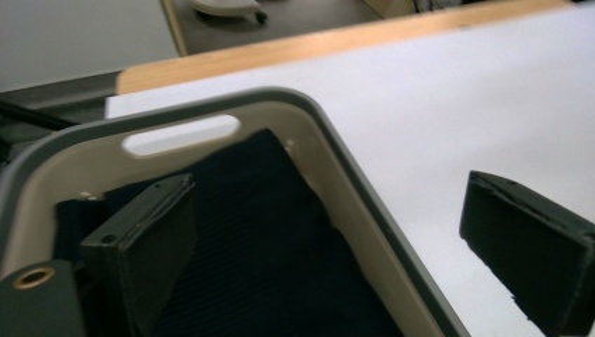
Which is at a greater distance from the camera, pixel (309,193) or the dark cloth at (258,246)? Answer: Probably pixel (309,193).
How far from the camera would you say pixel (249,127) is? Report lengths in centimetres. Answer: That's 24.3 centimetres.
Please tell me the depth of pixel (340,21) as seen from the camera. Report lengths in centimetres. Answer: It's roughly 172.3 centimetres from the lens.
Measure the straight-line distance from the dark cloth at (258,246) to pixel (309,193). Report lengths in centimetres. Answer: About 5.6 centimetres.
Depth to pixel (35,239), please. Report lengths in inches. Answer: Around 6.9 inches.
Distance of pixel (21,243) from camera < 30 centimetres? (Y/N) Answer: Y
